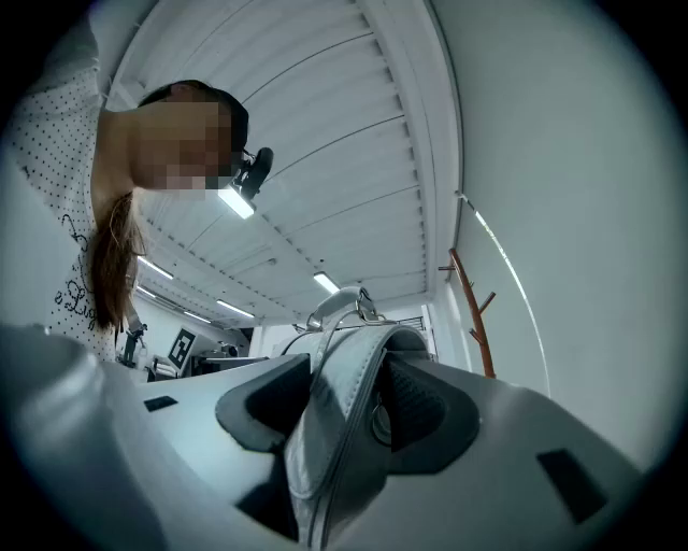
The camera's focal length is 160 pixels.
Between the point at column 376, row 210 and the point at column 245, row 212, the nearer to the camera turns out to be the point at column 245, row 212.
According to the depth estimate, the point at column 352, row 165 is 1.36 metres from the camera.
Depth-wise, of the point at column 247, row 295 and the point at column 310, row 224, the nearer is the point at column 310, row 224.
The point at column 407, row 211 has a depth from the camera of 1.81 metres.
